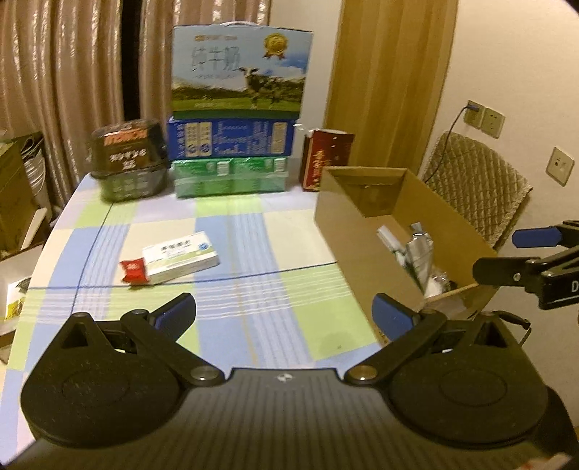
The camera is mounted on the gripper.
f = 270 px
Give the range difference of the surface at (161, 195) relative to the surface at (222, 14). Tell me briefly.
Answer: Just about -47.5 cm.
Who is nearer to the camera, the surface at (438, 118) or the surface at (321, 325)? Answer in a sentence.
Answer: I'd say the surface at (321, 325).
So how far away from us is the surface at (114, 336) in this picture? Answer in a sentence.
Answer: It's about 7.7 cm away.
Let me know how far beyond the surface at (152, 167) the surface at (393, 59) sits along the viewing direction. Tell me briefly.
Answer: Roughly 17.5 cm.
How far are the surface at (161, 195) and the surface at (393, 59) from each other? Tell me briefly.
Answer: Around 82.5 cm, point to point.
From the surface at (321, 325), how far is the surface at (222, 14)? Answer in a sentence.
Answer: The distance is about 153.1 cm.
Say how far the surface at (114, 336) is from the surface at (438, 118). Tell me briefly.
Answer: Close to 117.9 cm.
